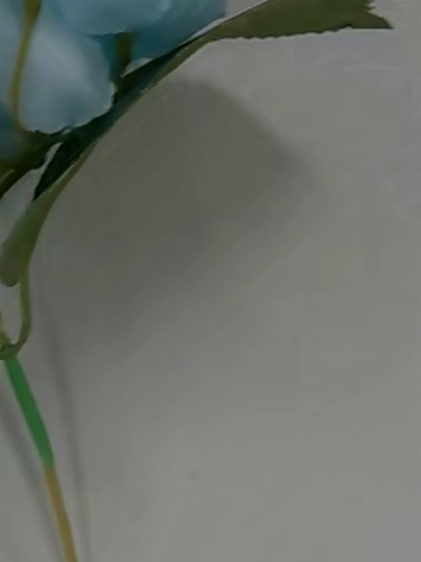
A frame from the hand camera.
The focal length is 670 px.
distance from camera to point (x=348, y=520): 19 cm
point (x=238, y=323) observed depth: 19 cm
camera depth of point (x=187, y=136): 20 cm
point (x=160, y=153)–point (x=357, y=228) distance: 6 cm
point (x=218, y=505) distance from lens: 18 cm
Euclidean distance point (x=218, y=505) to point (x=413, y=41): 15 cm
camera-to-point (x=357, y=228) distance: 20 cm
